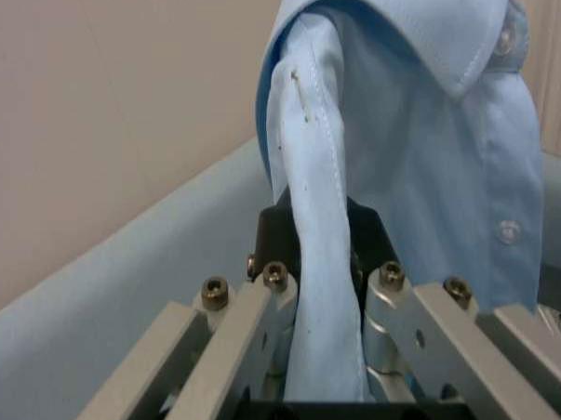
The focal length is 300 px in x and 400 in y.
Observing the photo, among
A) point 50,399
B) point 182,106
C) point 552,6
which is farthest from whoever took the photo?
point 552,6

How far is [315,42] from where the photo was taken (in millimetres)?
122

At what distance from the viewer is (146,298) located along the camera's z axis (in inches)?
20.46

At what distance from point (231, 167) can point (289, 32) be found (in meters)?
0.49

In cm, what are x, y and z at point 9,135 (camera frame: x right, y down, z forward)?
(-43.8, -9.1, 48.7)

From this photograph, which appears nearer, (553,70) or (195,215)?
(195,215)

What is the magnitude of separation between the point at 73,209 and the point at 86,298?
13.9 centimetres

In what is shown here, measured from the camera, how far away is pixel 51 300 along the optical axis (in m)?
0.49

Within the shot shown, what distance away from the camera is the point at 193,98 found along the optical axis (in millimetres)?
658

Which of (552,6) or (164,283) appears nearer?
(164,283)

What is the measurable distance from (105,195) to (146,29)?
254 millimetres

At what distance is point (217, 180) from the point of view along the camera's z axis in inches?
23.39

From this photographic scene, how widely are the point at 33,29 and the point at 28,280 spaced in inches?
12.54

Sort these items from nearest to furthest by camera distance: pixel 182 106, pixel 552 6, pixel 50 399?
pixel 50 399 → pixel 182 106 → pixel 552 6

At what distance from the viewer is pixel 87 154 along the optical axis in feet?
1.84

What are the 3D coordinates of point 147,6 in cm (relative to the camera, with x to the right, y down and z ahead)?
(-25.2, -29.0, 56.6)

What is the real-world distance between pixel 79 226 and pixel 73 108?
163mm

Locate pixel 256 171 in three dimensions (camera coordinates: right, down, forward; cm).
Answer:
(-5.1, -6.0, 63.0)

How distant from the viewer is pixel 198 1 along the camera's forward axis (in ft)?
2.05

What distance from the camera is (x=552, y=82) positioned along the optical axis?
0.98m

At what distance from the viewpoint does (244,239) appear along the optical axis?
2.053 feet

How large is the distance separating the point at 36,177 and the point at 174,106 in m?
0.26

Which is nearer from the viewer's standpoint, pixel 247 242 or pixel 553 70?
pixel 247 242
